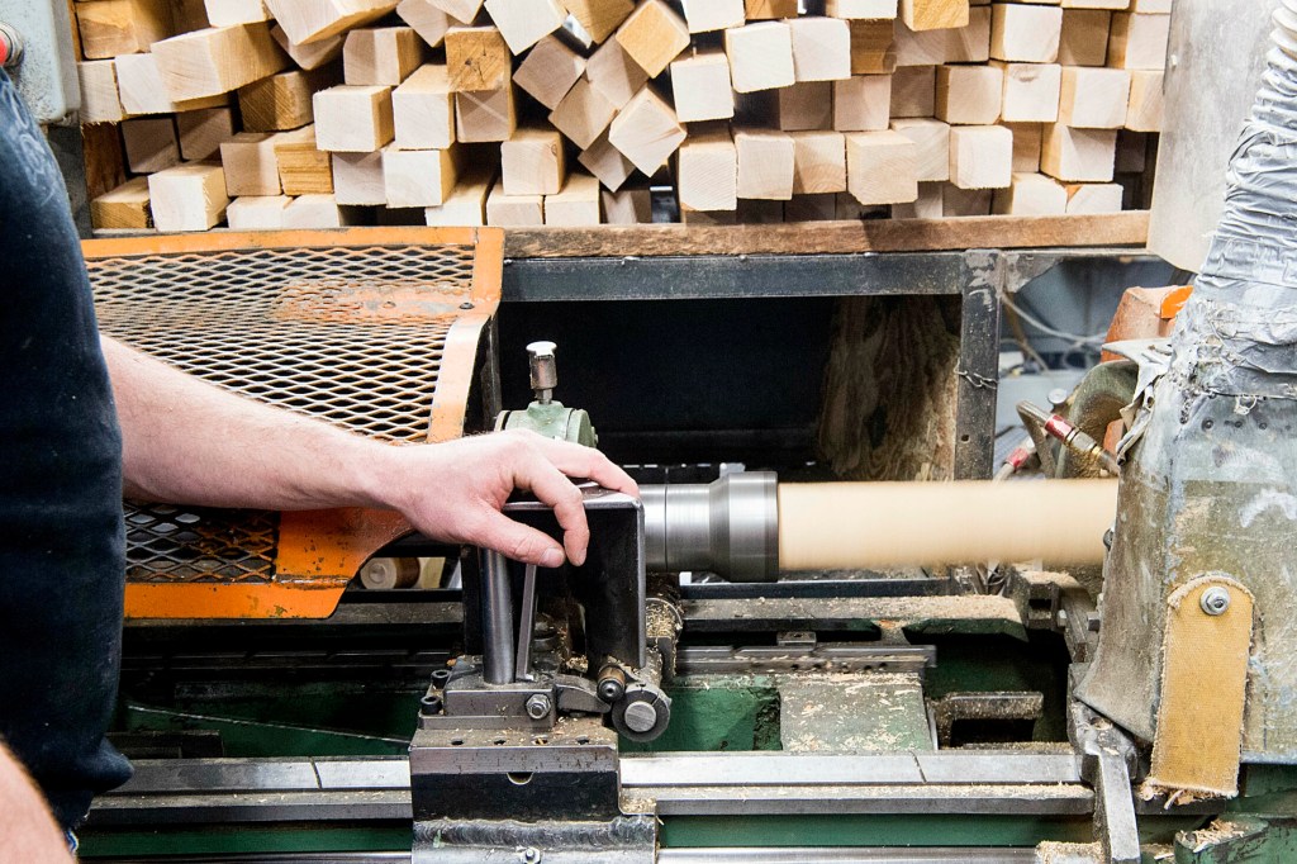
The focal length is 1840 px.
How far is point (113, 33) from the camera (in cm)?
151.7
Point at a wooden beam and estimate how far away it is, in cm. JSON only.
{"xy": [826, 236], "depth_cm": 153.9}
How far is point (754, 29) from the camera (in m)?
1.438
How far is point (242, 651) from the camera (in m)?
1.296
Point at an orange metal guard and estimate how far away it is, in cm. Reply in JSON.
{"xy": [304, 360], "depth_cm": 127.4}
